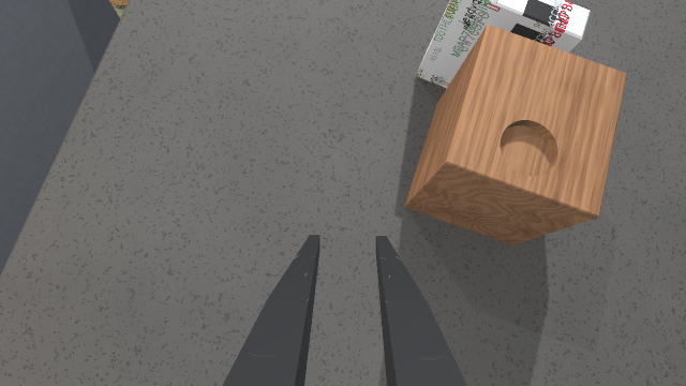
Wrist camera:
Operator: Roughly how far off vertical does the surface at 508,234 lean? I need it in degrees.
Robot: 0°
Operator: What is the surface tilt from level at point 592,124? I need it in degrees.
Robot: 0°
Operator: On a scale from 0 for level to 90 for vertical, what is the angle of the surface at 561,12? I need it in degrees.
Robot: 0°
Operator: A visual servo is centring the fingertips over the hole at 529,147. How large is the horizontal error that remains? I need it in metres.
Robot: 0.08 meters
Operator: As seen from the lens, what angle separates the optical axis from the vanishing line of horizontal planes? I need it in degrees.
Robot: 75°
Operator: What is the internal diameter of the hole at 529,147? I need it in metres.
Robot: 0.02 meters
